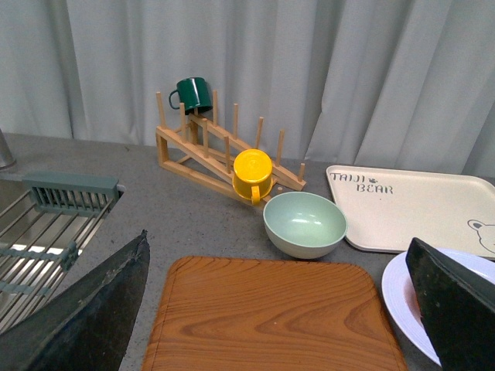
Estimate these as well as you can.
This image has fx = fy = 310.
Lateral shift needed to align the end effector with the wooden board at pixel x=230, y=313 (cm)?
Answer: To line the gripper up with the wooden board at pixel x=230, y=313, it needs to move 3.1 cm to the left.
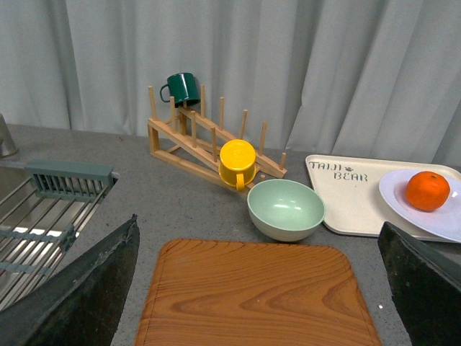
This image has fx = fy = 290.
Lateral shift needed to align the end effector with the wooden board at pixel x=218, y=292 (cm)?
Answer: To line the gripper up with the wooden board at pixel x=218, y=292, it needs to move 2.6 cm to the left.
